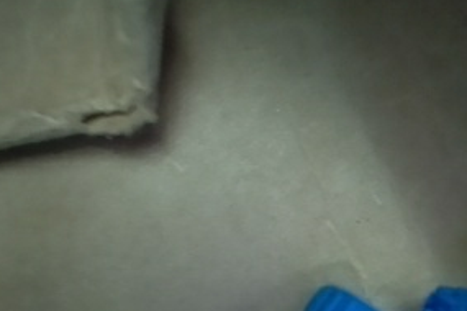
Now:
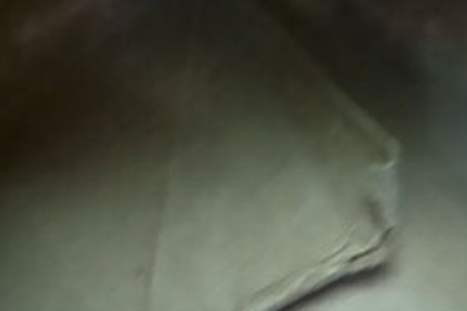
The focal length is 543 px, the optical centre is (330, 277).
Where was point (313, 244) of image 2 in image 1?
[57, 76]
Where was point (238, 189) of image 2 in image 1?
out of view
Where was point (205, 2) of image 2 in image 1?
out of view
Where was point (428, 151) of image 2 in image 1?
out of view
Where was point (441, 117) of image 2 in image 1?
out of view
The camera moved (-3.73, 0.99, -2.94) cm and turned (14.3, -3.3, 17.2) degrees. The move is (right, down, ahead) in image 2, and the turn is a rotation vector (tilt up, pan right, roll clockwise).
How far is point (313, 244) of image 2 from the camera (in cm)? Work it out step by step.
Match in image 1: (57, 76)
Lens distortion: too large to triangulate
Depth by eye ≈ 11.5 cm
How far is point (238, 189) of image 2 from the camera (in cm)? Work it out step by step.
Match in image 1: out of view, so can't triangulate
Depth by eye ≈ 12.1 cm
